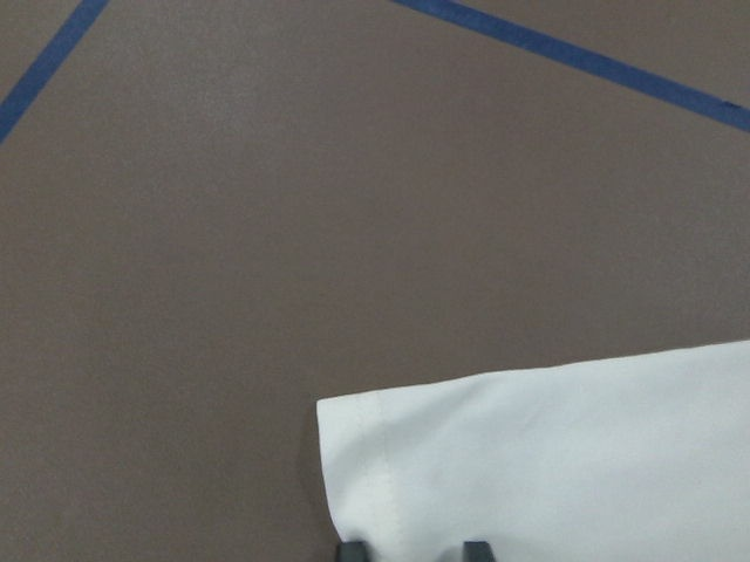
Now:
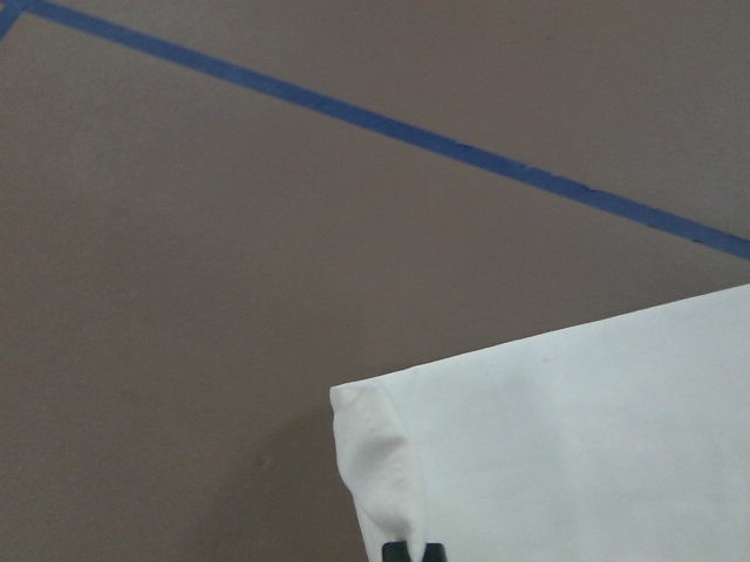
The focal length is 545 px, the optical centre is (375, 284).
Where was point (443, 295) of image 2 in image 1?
[661, 303]
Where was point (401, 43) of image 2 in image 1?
out of view
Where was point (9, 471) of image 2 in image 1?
[119, 501]
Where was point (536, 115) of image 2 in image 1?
out of view
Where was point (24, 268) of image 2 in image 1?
[138, 248]
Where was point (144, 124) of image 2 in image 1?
[281, 79]
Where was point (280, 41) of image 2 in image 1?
out of view
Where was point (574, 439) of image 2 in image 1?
out of view
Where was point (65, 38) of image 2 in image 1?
out of view
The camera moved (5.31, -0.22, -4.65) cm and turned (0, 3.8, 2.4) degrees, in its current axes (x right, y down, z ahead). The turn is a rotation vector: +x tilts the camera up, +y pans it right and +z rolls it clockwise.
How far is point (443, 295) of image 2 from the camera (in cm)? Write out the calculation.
In image 1: (661, 303)
Lens distortion: small
Corrected for the turn = (661, 303) rotated by (0, -3.8, -2.4) degrees = (617, 292)
Shift in x = 617 − 443 = 174 px
Pixels from centre = 617 − 375 = 242 px
Depth = (focal length × move right − pixels from centre × move ahead) / shift = (545 × 5.31 − 242 × (-4.65)) / 174 = (2893.95 − (-1125.3)) / 174 = 4019.25 / 174 = 23.1 cm
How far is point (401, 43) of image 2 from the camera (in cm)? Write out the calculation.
In image 1: out of view, so can't triangulate
Depth by eye ≈ 26.8 cm
